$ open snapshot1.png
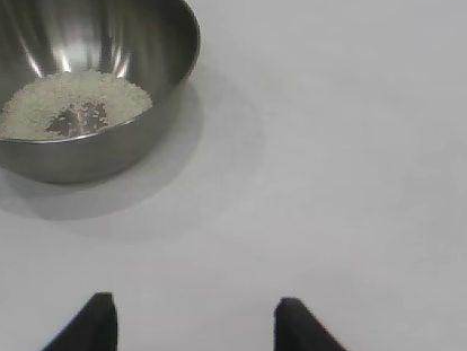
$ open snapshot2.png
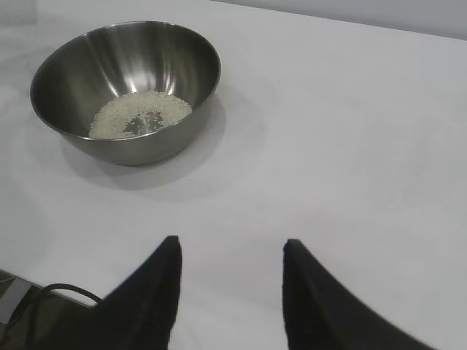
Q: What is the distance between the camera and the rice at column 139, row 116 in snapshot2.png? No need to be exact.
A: Approximately 366 millimeters.
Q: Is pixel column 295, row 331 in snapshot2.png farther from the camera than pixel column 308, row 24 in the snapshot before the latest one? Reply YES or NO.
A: NO.
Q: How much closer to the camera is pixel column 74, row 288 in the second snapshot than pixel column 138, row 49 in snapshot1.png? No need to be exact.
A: 122 millimeters.
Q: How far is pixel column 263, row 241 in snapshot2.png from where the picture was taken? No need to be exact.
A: Approximately 283 millimeters.
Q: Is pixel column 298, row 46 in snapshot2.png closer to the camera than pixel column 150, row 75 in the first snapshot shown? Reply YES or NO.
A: NO.
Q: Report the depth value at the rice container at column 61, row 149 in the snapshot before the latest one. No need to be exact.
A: Approximately 276 millimeters.
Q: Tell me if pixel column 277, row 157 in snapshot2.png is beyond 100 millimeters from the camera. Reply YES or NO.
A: YES.
